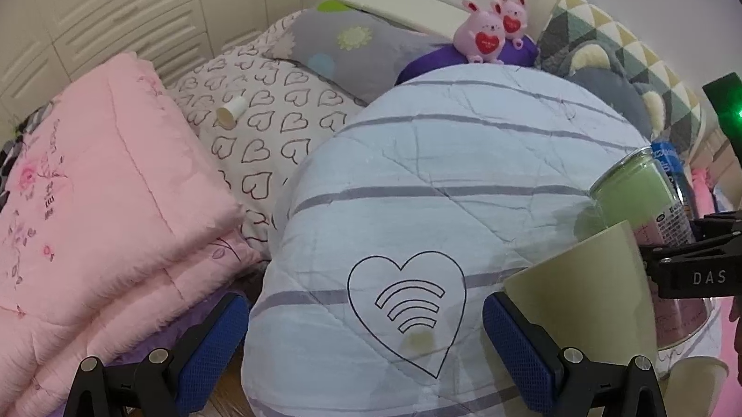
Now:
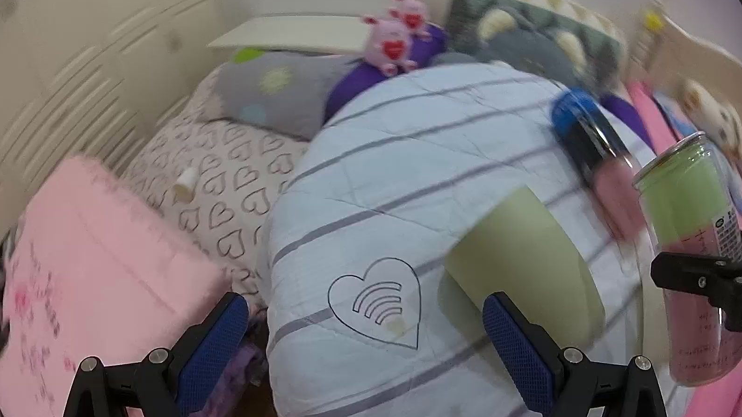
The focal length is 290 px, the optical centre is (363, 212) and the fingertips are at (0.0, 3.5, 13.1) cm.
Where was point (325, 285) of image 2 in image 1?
[349, 260]
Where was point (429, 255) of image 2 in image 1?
[487, 267]
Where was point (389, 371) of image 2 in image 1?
[392, 395]
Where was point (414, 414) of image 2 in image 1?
out of view
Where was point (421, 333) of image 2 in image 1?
[448, 359]
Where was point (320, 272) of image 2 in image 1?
[349, 242]
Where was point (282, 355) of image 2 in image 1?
[266, 327]
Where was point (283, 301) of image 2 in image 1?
[290, 262]
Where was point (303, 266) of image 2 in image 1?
[329, 227]
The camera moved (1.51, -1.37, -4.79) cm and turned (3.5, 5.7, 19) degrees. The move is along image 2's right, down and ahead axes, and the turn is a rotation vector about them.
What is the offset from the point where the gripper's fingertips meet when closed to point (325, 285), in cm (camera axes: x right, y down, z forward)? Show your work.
Match in image 1: (349, 260)
Lens distortion: too large to triangulate
Estimated depth ≈ 19.8 cm
Right of the camera ≈ -2.7 cm
Down from the camera ≈ 5.2 cm
From the fingertips = (right, down, depth) - fingertips = (-2.7, 5.2, 19.8) - (0.0, 3.5, 13.1) = (-2.7, 1.7, 6.7) cm
If I closed now, would that point be between the fingertips? no
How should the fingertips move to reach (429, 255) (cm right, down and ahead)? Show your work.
Match in image 1: (487, 267)
Lens distortion: too large to triangulate
Estimated depth ≈ 20.7 cm
Right of the camera ≈ 4.9 cm
Down from the camera ≈ 3.2 cm
From the fingertips = (right, down, depth) - fingertips = (4.9, 3.2, 20.7) - (0.0, 3.5, 13.1) = (4.9, -0.3, 7.6) cm
If I closed now, would that point be between the fingertips? no
